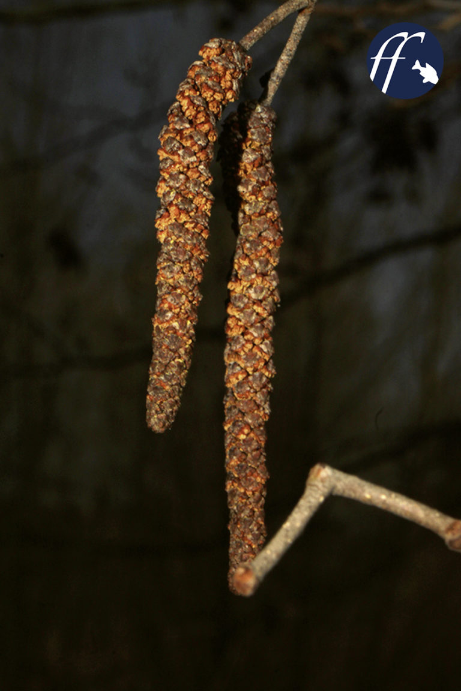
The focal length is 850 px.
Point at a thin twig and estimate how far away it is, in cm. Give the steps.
Location: (286, 55)
Opposite edges: (264, 105), (314, 0)
Apparent span = √((314 - 264)² + (105 - 0)²) = 116 px
Real span ≈ 1.8 cm
Depth = focal length × real span / apparent span = 850 × 1.8 / 116 = 13.2 cm
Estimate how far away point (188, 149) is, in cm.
12.5
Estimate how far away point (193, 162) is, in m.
0.12
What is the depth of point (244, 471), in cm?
14.0
